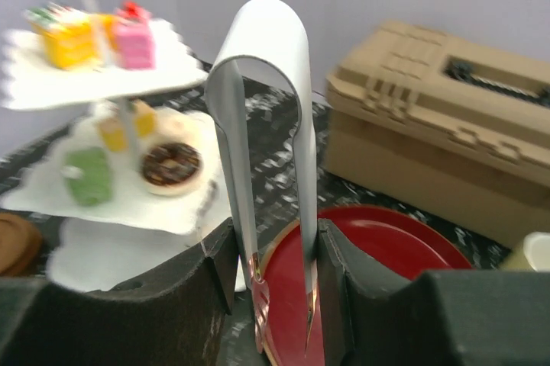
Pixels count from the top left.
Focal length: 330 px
In the photo, does the white tiered stand seen at [40, 87] lie right or left of the white mug? -> left
Judging by the photo, is the brown pastry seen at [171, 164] left of the gripper fingertips or right of them? -> left
Which vertical direction in the frame gets the white tiered stand seen at [40, 87] over to the white mug? -> down
The brown pastry doesn't move. Which direction in the frame, up or down, does the white mug have to travel to reach it? -> up
